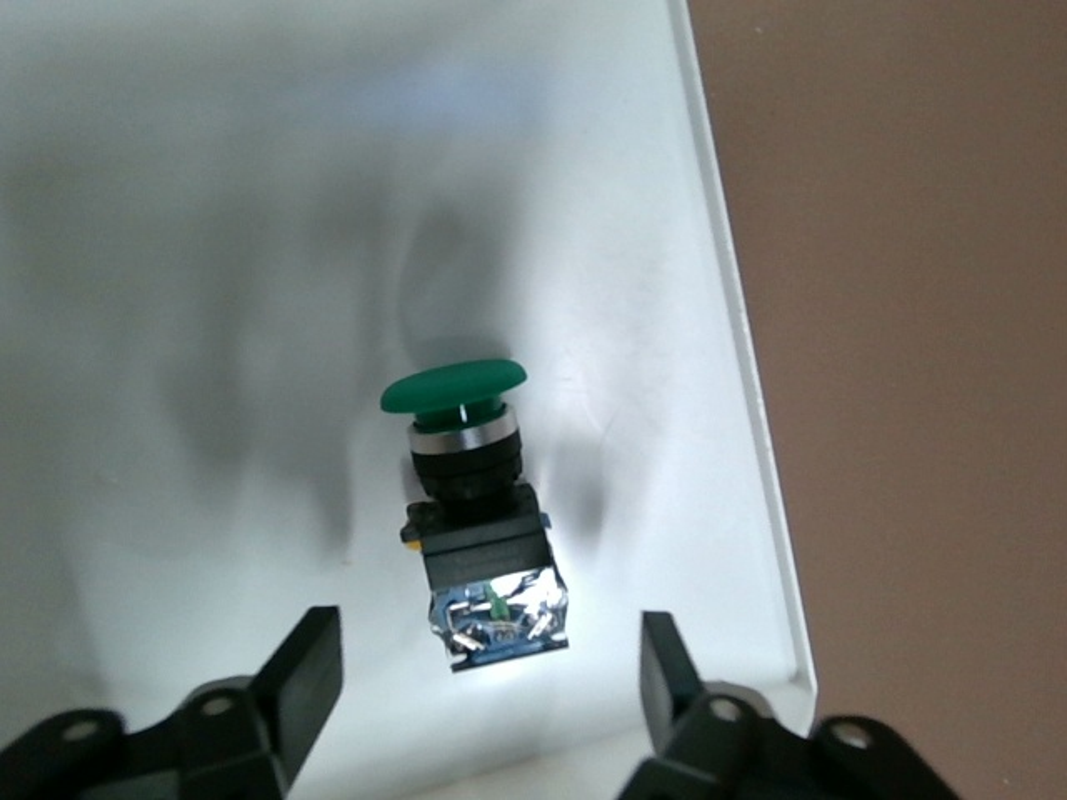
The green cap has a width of 1.7 cm.
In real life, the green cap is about 3.7 cm long.
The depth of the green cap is 17.0 cm.
